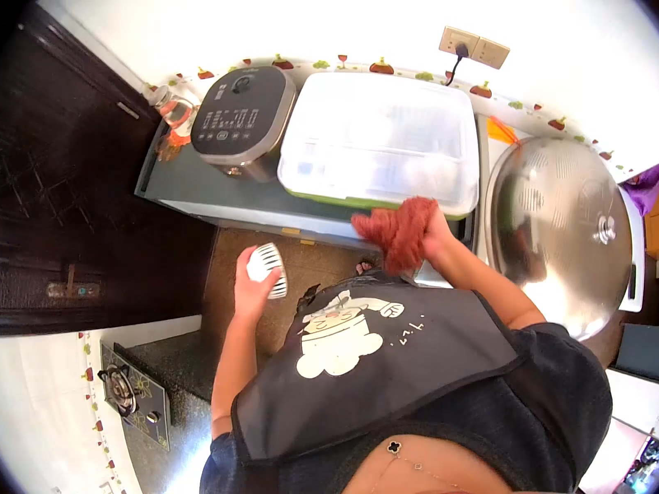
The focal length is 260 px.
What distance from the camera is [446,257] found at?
39.9 cm

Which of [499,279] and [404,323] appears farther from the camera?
[499,279]

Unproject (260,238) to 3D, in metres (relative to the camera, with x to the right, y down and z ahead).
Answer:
(-0.451, -0.057, 1.623)

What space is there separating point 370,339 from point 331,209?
66.4 centimetres

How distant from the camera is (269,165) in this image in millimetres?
703

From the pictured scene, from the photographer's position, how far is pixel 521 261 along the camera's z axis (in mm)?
488

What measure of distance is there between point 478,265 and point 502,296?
0.069m

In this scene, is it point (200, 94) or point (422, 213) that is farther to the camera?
point (200, 94)

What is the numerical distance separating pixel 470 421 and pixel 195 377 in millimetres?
1160

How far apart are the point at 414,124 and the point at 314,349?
27.09 inches

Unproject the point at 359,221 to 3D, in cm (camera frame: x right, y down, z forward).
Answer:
(6.0, -5.1, 51.0)

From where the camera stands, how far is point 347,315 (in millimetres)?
279

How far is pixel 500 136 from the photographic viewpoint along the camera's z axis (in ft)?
2.028

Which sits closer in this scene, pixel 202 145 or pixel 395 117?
pixel 202 145

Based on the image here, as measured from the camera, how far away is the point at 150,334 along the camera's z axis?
1.188 meters

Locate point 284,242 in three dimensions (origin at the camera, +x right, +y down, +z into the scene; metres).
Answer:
(-0.286, -0.028, 1.621)

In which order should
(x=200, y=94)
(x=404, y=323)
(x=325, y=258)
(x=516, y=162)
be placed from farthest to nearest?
(x=325, y=258) → (x=200, y=94) → (x=516, y=162) → (x=404, y=323)

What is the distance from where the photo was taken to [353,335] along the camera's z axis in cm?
24.5

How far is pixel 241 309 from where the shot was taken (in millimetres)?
455

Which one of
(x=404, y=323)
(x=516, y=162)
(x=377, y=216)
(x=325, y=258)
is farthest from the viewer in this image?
(x=325, y=258)

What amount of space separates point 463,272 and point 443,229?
8.4 cm

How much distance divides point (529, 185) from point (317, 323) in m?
0.599

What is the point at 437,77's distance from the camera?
1.858 ft
